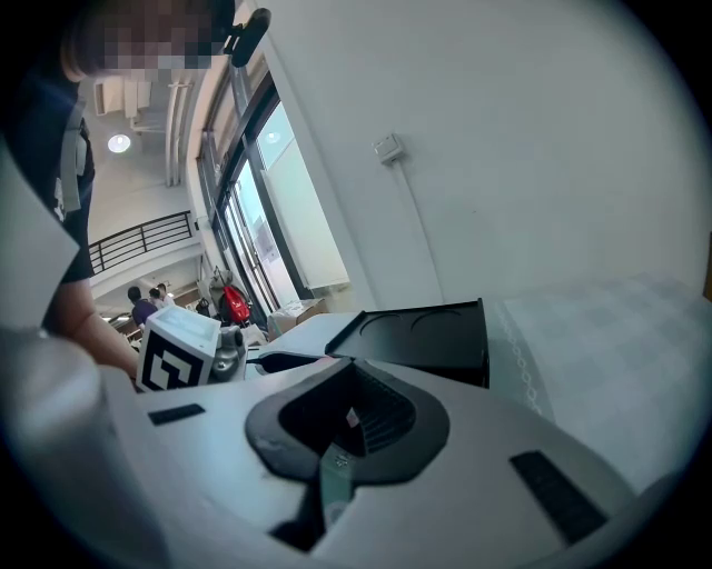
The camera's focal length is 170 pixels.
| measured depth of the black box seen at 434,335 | 22 cm |
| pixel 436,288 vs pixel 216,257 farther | Pixel 216,257 |
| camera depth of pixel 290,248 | 152 cm |
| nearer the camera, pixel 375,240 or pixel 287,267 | Pixel 375,240 |
